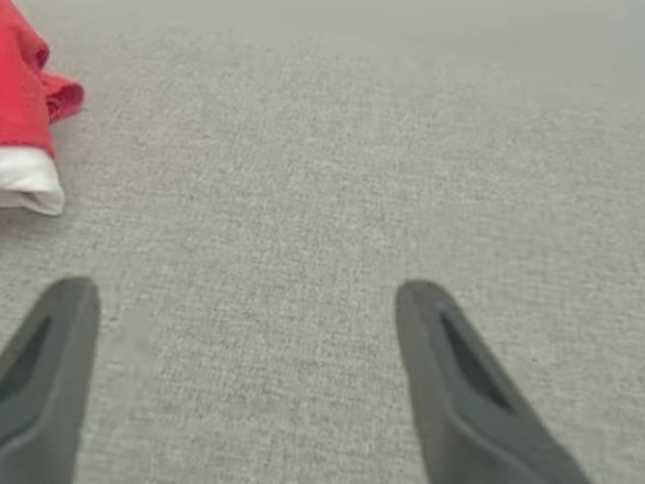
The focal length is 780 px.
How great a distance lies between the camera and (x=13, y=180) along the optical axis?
0.762 ft

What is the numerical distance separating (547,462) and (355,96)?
0.983 feet

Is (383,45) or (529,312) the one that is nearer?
(529,312)

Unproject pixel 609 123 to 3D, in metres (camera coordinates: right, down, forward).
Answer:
(0.130, -0.054, 0.363)

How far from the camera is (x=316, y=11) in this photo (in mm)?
738

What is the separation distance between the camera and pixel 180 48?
0.393 meters

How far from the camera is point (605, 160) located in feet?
1.089

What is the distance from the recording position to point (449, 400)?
8.3cm

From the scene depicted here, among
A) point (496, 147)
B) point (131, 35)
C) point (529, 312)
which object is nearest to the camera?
point (529, 312)

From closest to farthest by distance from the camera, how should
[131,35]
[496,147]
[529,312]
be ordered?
[529,312] < [496,147] < [131,35]

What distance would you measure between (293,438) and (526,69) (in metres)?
0.279

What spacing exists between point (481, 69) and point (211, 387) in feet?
0.856

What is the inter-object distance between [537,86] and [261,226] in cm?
19.0

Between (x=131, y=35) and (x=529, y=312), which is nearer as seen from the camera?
(x=529, y=312)

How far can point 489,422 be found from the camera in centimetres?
8.0

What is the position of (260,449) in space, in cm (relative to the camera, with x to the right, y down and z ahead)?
(-1.6, 5.3, 19.7)

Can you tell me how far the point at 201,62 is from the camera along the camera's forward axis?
0.378 metres

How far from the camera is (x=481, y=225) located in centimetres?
28.3

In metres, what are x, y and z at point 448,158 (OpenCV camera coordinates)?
(0.051, -0.034, 0.321)

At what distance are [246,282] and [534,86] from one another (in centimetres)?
21.4

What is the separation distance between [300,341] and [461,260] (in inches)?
2.67

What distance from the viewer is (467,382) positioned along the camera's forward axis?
0.087m
